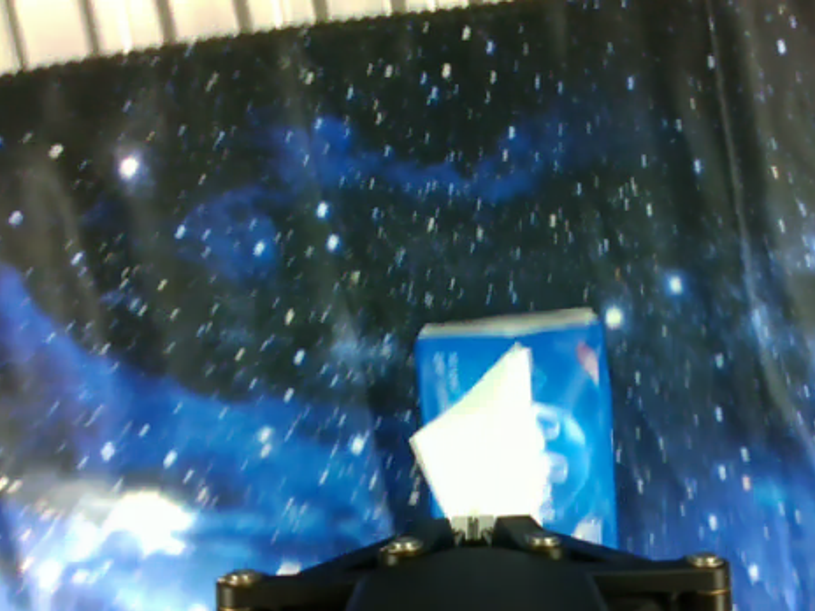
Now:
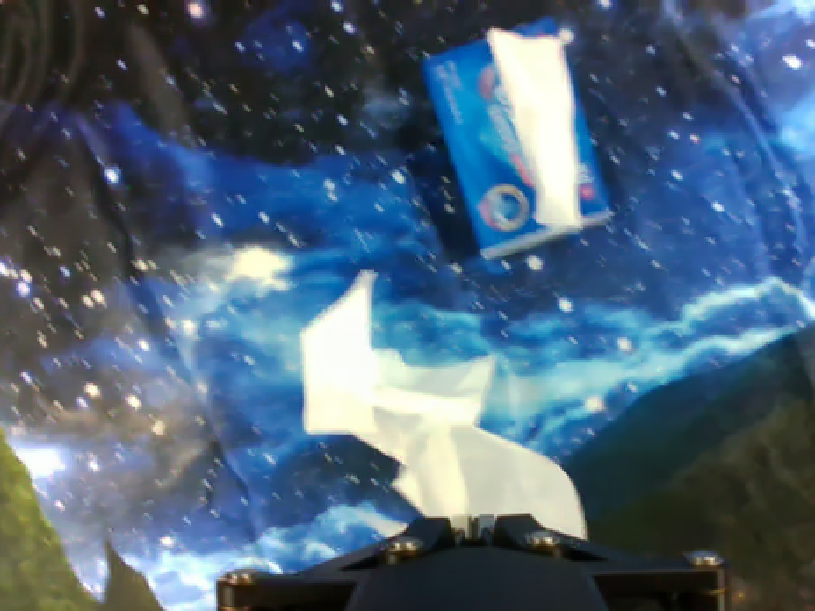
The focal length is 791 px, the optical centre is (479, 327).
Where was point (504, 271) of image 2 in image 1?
hidden
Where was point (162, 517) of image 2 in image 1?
out of view
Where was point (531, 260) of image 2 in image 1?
hidden
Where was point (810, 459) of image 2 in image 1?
out of view
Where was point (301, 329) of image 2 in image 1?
hidden
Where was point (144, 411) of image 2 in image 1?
out of view
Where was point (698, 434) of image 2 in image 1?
out of view
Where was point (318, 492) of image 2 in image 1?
out of view
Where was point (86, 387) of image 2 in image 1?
out of view
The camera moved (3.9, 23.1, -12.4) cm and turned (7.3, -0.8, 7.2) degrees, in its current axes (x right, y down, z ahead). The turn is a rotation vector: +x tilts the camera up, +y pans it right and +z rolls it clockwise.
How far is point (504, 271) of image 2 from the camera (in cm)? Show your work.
In image 1: hidden, so can't triangulate
Depth ≈ 57.1 cm
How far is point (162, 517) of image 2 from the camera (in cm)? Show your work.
In image 1: out of view, so can't triangulate
Depth ≈ 56.2 cm
